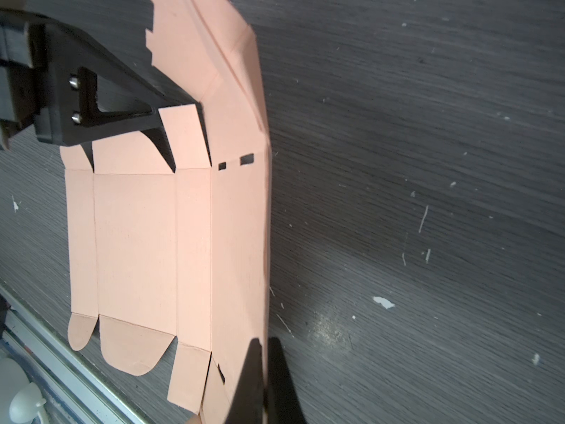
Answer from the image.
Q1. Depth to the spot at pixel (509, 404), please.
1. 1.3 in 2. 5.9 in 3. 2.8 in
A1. 2

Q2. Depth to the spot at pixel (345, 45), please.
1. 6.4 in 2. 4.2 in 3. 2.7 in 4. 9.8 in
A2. 1

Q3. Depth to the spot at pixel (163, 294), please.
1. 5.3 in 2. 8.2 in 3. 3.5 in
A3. 2

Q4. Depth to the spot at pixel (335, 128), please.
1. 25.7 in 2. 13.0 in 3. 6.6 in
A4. 3

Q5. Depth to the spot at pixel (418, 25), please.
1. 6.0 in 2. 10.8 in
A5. 1

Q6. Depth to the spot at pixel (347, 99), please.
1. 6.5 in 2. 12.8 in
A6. 1

